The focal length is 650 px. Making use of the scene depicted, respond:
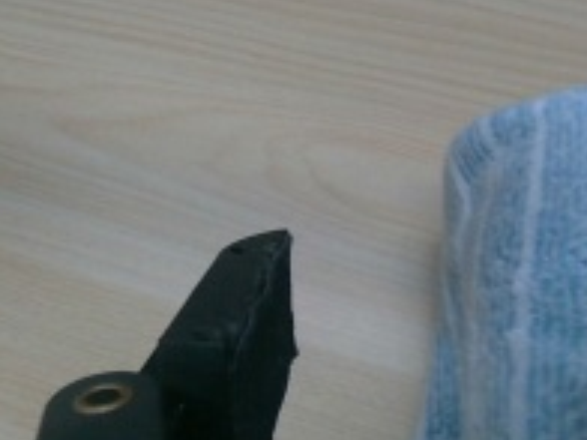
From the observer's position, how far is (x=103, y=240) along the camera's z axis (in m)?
0.21

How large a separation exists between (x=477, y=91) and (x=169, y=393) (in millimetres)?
199

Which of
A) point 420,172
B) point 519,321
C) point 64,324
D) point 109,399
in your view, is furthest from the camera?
point 420,172

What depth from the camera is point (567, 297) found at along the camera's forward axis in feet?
0.38

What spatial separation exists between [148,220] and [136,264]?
1.7 cm

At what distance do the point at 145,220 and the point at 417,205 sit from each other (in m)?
0.09

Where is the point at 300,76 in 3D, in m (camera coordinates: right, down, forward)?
(0.004, -0.055, 0.253)

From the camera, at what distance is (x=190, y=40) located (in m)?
0.27

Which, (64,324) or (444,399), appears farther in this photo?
(64,324)

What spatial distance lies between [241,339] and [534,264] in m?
0.07

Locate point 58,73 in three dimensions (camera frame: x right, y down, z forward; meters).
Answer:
(-0.088, -0.056, 0.265)

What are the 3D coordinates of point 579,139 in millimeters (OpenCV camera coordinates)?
(65, -19, 141)

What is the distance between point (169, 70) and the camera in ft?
0.86

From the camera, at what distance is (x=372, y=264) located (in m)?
0.20

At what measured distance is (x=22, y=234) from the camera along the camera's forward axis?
21.8cm

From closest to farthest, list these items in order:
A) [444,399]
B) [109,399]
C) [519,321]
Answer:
[109,399]
[519,321]
[444,399]

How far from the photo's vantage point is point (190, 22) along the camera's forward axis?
279mm

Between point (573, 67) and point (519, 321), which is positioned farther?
point (573, 67)

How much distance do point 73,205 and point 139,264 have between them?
0.04 meters

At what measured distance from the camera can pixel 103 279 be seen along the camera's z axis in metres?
0.20

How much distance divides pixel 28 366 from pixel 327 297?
8.4 cm

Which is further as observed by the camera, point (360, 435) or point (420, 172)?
point (420, 172)

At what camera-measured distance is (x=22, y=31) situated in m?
0.28
